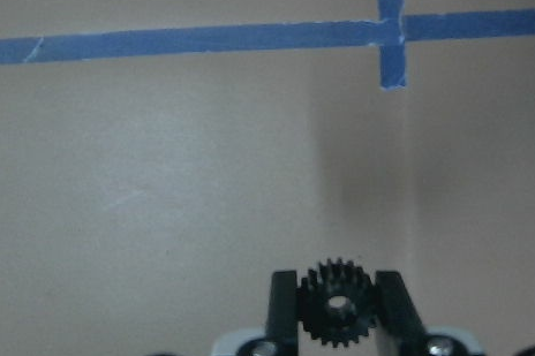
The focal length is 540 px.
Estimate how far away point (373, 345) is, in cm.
21.5
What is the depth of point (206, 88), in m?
0.210
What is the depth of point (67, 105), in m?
0.213
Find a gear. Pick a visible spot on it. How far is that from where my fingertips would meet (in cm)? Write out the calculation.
Where the fingertips would meet: pixel (335, 304), depth ≈ 16.0 cm
Gear: pixel (336, 295), depth ≈ 15.1 cm
Ahead = object depth − fingertip depth = 15.1 − 16.0 = -0.9 cm
Right of the fingertips ≈ -0.1 cm
Down from the fingertips ≈ -0.6 cm
Distance = √(ahead² + right² + down²) = √((-0.9)² + (-0.1)² + (-0.6)²) = 1.1 cm
